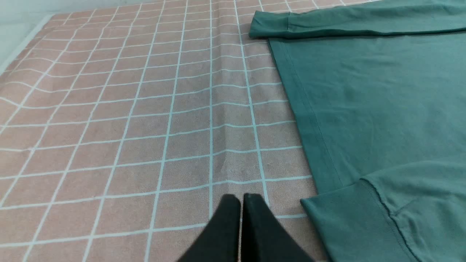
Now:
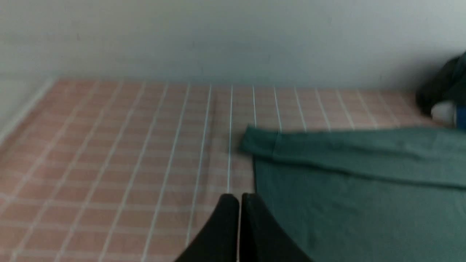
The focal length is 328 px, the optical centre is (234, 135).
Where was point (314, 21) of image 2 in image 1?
out of view
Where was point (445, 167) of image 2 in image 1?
out of view
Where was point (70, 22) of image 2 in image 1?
out of view
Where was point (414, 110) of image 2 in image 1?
out of view
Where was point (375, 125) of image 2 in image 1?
out of view
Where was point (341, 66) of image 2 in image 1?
out of view
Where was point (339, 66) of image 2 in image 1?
out of view
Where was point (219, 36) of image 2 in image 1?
out of view
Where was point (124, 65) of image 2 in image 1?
out of view
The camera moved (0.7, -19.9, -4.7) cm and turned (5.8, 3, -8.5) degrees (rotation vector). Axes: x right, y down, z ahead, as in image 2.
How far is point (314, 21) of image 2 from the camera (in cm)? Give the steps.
Same point in image 1: out of view, so can't triangulate
Depth ≈ 65.9 cm
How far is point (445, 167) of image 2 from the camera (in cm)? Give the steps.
Same point in image 1: out of view, so can't triangulate
Depth ≈ 58.3 cm
